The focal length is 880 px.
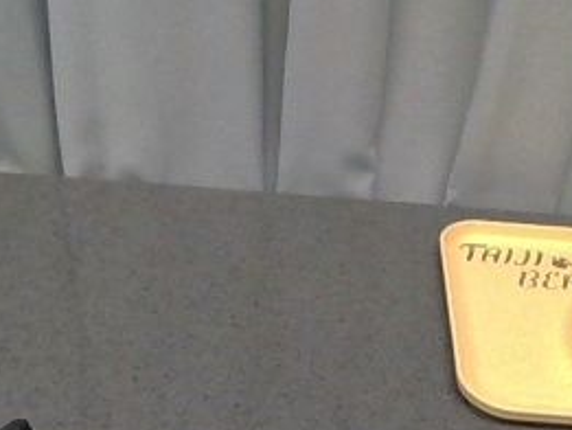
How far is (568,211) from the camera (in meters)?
0.755

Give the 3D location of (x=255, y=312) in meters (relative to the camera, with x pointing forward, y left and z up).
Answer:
(0.601, 0.021, -0.068)

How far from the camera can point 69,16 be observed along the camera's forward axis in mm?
700

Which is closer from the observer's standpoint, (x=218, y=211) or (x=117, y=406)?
(x=117, y=406)

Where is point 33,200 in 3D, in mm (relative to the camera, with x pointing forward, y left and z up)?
(735, 208, 11)

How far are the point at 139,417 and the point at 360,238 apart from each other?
0.263 meters

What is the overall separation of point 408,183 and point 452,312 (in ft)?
0.604

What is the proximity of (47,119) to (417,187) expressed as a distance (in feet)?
1.052

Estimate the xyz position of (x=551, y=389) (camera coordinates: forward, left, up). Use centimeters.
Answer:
(53.5, -16.6, -10.9)

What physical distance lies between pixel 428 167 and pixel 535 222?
101 mm

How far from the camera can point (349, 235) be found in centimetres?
70.2

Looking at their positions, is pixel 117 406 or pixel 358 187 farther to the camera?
pixel 358 187

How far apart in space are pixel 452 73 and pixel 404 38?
49 mm

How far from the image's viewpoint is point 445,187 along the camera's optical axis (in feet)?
2.460

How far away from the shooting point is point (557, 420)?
50.1cm

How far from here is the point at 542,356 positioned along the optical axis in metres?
0.565

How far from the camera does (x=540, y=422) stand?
50.8 centimetres

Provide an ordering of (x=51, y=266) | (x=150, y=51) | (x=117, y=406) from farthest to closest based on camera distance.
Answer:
(x=150, y=51)
(x=51, y=266)
(x=117, y=406)

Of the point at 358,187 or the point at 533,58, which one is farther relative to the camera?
the point at 358,187

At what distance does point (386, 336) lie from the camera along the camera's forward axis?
0.582 m

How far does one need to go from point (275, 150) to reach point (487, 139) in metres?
0.177

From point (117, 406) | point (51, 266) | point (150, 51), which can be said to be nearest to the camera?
point (117, 406)

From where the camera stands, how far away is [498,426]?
0.503 meters
